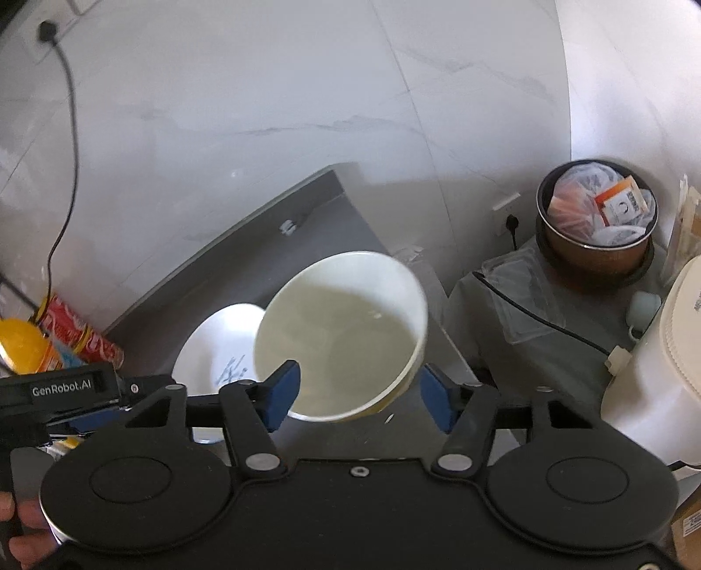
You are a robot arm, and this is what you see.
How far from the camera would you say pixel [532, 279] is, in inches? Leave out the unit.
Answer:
21.4
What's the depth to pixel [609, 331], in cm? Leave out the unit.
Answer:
42.2
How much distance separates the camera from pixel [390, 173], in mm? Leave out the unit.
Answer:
521
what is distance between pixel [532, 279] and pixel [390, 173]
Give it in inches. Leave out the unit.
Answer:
12.7
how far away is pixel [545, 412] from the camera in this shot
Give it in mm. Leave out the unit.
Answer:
70
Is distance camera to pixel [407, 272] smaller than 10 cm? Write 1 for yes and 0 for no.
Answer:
0
